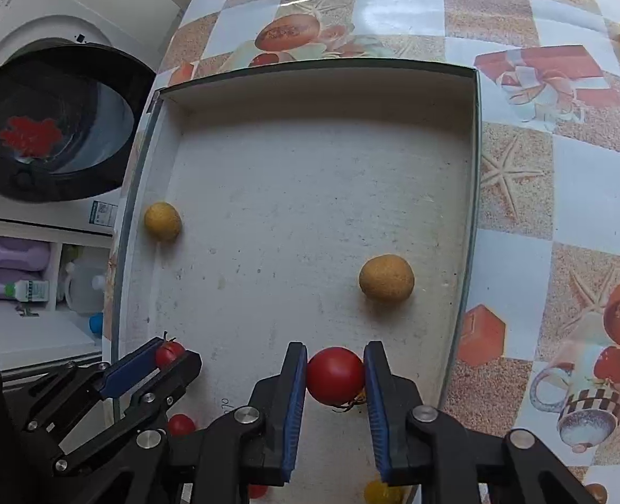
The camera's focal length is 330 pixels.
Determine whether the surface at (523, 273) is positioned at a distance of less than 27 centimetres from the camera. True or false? True.
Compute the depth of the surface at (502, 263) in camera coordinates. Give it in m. 0.145 metres.
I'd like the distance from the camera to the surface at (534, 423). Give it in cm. 12.8 centimetres.
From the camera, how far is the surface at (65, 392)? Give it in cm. 13.3 centimetres.
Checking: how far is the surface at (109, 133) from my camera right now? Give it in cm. 63.9 centimetres.
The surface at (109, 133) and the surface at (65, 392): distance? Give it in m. 0.713 metres.
